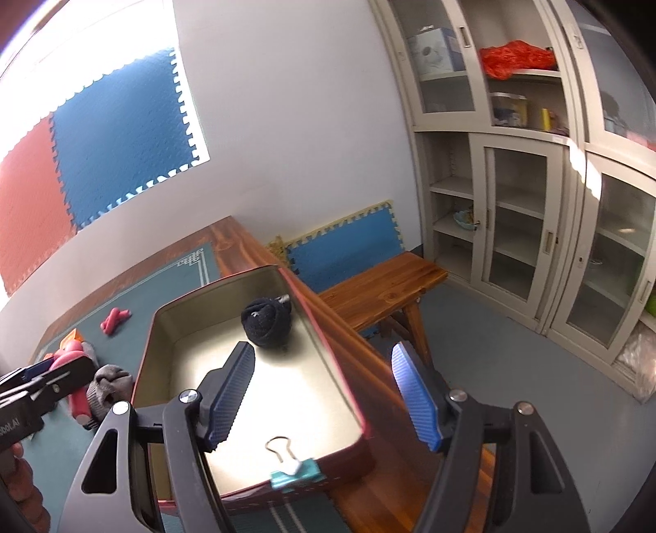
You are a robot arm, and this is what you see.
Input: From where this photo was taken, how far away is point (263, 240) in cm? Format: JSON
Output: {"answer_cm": 98.4}
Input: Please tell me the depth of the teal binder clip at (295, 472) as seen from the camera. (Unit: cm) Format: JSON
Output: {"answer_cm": 9.7}
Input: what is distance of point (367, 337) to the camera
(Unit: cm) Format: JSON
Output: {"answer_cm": 117.3}
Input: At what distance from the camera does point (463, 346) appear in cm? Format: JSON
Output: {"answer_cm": 101.6}
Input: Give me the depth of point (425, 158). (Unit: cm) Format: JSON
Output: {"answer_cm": 117.2}
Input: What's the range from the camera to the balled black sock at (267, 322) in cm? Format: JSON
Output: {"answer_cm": 24.3}
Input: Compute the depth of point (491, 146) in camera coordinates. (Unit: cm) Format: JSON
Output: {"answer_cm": 76.2}
